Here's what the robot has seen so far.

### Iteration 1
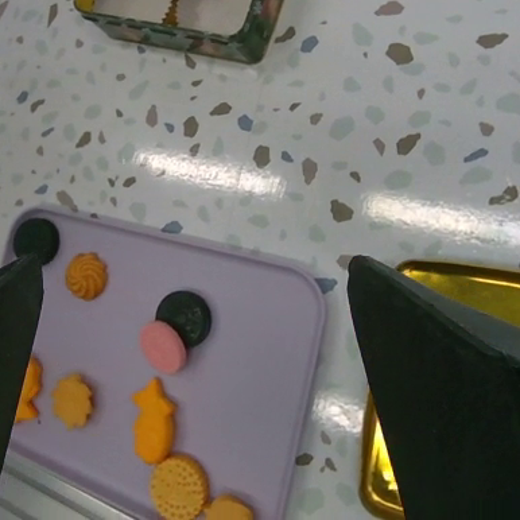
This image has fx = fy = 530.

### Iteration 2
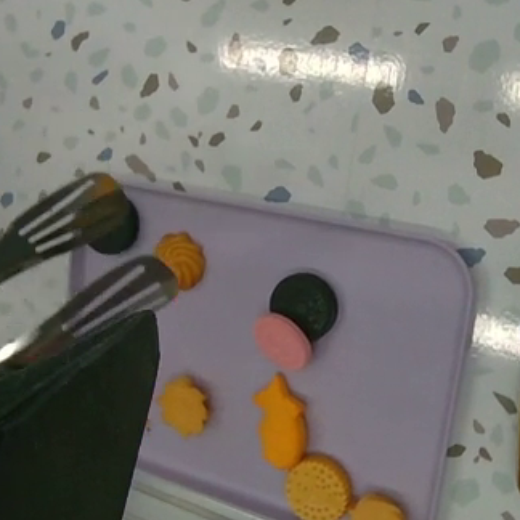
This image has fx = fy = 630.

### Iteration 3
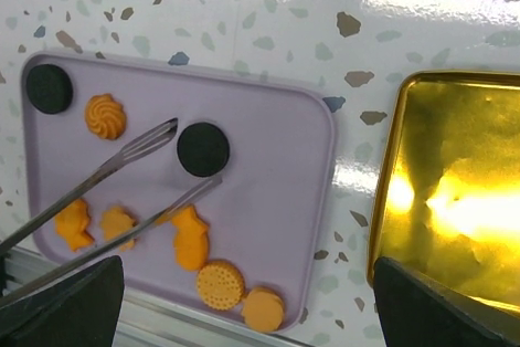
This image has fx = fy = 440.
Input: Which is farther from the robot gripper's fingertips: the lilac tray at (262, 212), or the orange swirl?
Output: the orange swirl
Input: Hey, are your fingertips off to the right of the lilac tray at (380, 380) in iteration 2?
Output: no
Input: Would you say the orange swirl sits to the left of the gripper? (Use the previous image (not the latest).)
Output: yes
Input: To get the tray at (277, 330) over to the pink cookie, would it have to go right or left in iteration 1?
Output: left
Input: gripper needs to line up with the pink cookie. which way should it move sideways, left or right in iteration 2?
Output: left
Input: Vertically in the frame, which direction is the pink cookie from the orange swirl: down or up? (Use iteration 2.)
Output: down
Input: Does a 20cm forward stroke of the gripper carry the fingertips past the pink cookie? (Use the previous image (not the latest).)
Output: yes
